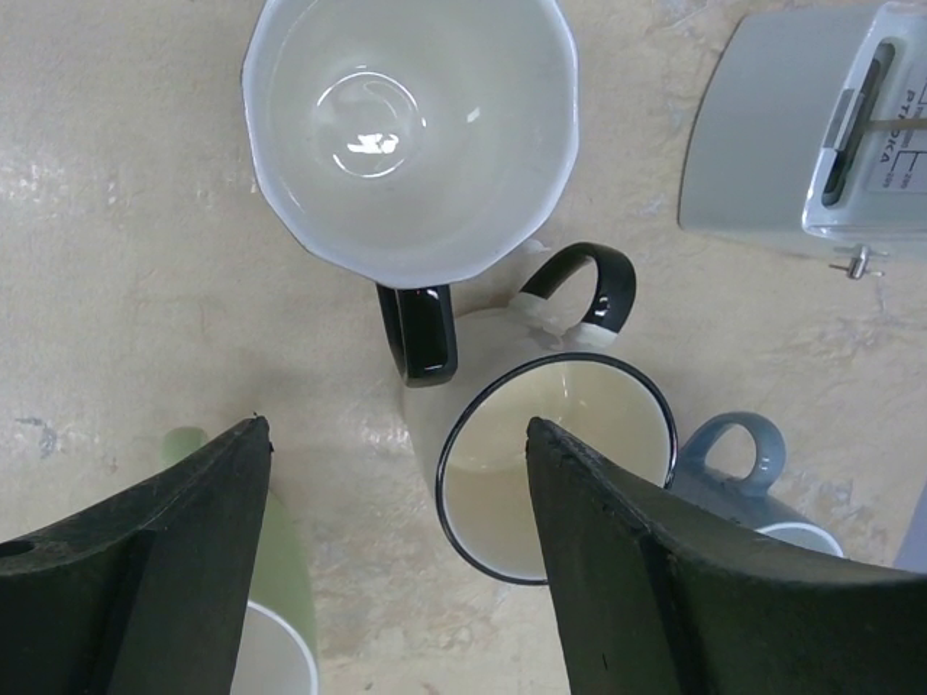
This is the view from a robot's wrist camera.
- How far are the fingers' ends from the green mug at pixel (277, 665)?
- 0.109 m
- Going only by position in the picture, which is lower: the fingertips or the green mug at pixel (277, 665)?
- the green mug at pixel (277, 665)
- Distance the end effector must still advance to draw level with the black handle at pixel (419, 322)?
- 0.046 m
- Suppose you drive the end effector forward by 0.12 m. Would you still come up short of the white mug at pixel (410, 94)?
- yes
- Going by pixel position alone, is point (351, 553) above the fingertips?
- no
